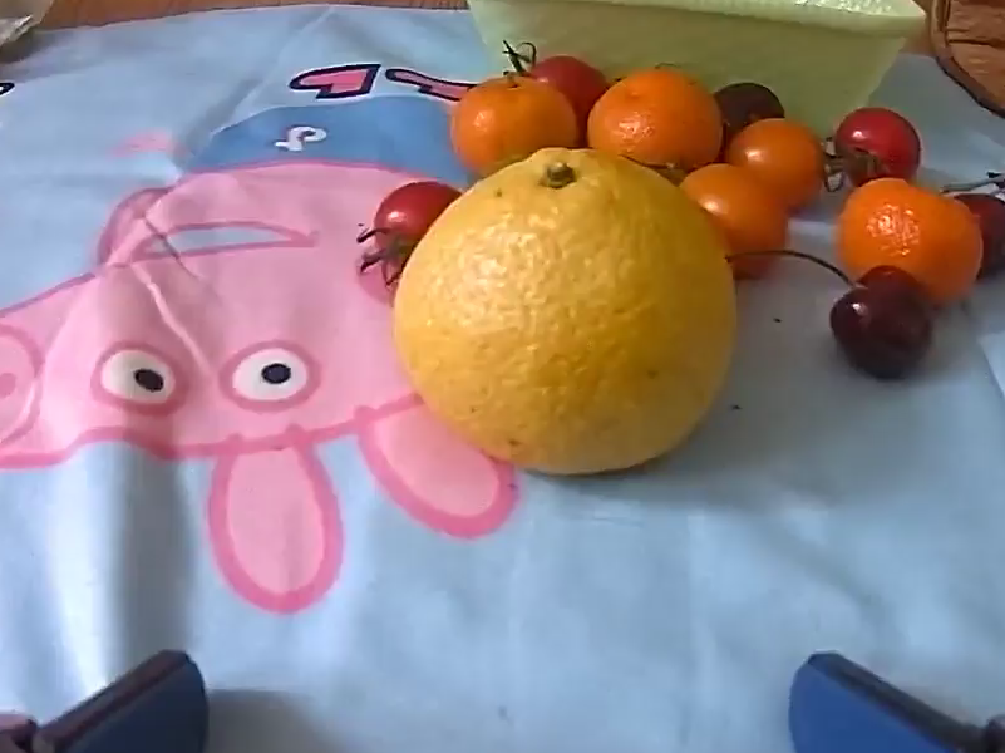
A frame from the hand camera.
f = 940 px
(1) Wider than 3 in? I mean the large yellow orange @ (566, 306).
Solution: No
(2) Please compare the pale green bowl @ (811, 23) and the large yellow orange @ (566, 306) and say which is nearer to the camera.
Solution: The large yellow orange
